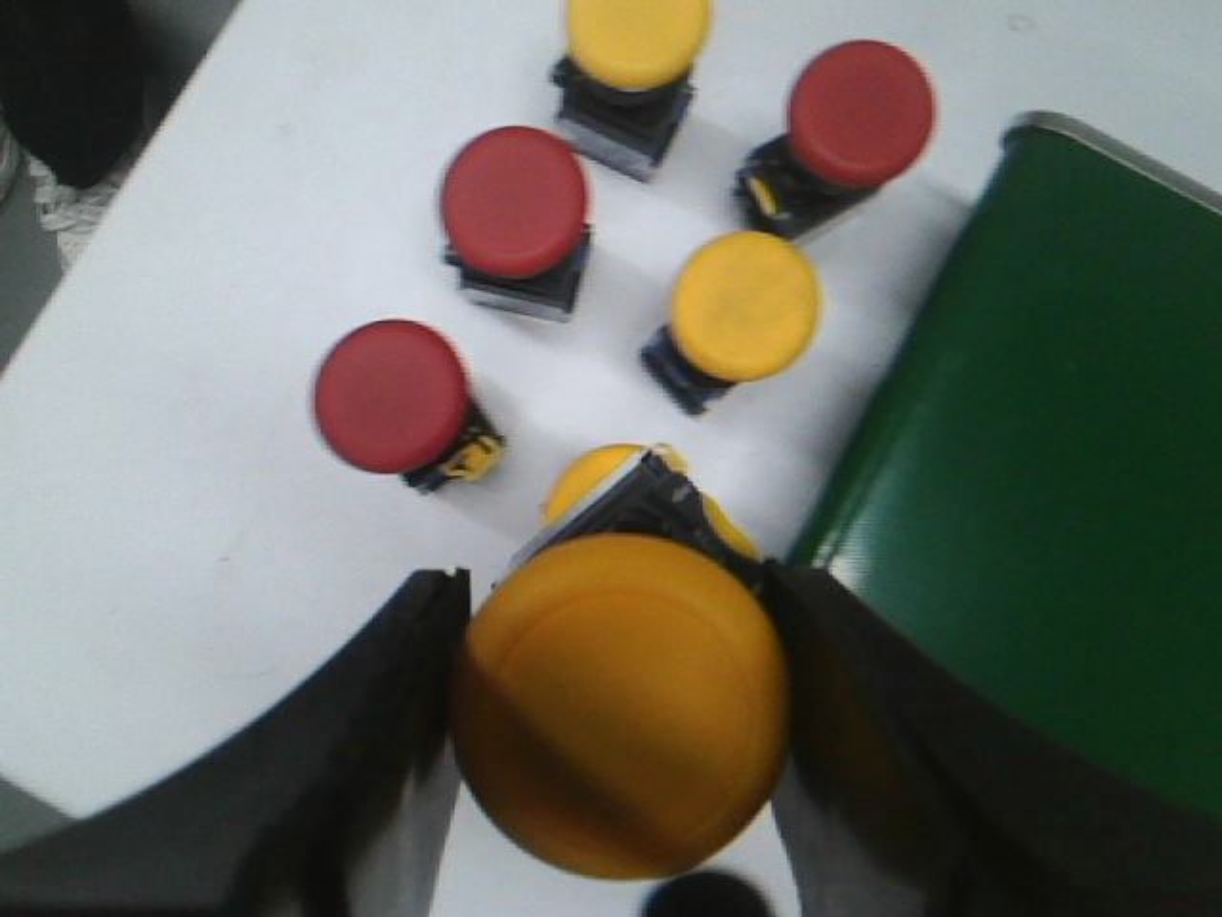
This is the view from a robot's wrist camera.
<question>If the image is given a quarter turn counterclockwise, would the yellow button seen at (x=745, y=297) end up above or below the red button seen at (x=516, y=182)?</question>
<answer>Above.</answer>
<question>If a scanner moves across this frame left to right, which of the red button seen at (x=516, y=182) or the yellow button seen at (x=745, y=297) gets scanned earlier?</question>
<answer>The red button.</answer>
